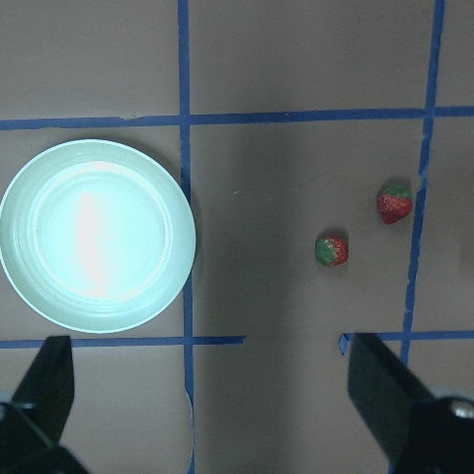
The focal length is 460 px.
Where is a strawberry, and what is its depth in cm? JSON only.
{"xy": [396, 197], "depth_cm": 44.0}
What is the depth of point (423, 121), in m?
0.449
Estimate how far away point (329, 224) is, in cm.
47.4
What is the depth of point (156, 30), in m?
0.430
